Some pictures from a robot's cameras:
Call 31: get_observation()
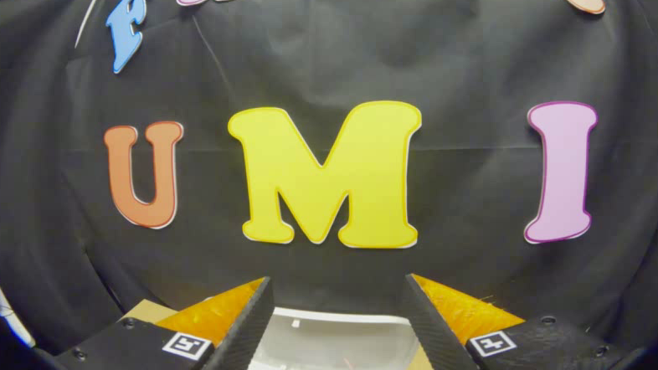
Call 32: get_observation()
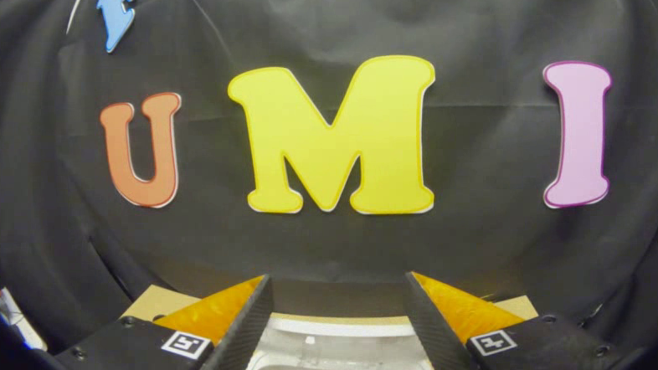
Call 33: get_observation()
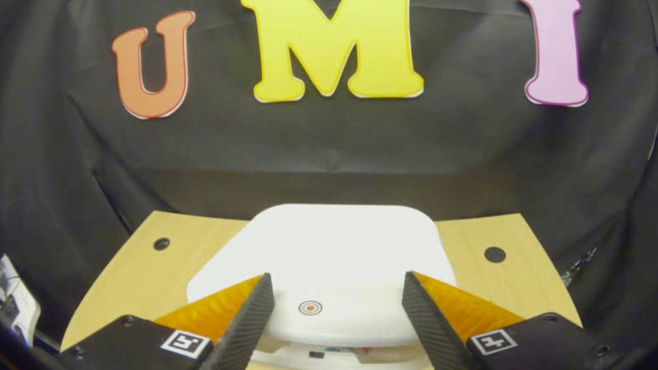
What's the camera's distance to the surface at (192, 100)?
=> 54.5 cm.
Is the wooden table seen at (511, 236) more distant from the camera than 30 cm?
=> Yes.
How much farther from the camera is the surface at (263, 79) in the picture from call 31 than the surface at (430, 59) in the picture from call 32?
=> 10.1 cm.
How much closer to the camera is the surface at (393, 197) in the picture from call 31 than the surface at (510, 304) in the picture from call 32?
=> 6.9 cm.
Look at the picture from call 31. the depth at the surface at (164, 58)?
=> 48.9 cm.
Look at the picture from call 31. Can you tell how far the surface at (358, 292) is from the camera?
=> 51.0 cm.
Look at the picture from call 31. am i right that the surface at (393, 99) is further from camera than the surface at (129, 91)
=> No.
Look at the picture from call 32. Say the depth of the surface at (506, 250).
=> 42.9 cm.
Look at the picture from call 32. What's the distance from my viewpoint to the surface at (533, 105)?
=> 33.0 cm.
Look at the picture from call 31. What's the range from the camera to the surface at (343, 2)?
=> 39.8 cm.
